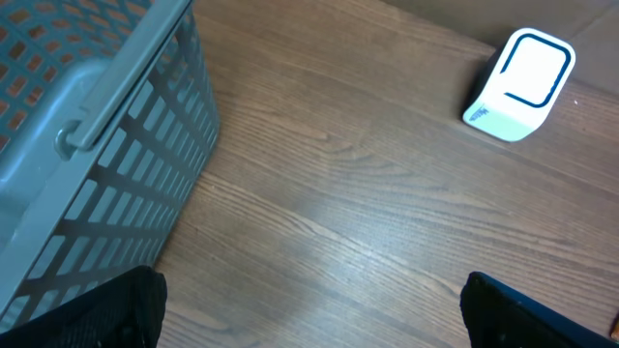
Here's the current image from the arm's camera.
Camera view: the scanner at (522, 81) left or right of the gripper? Right
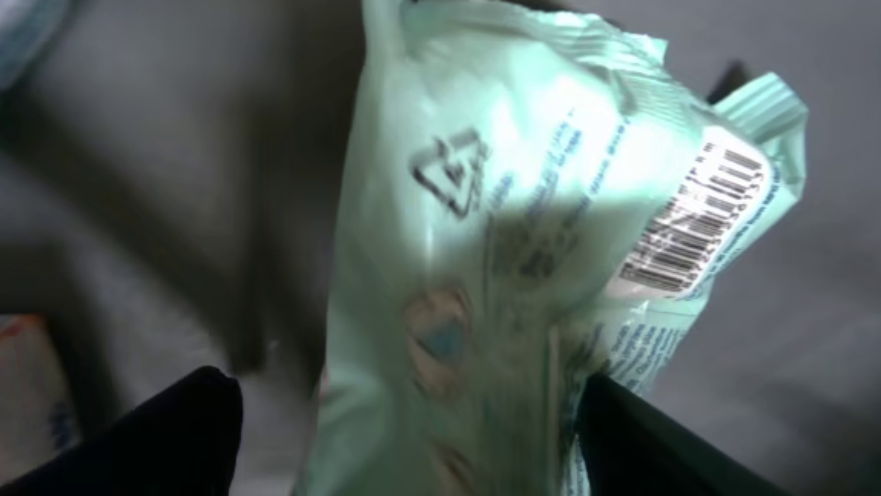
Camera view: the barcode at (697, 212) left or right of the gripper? Right
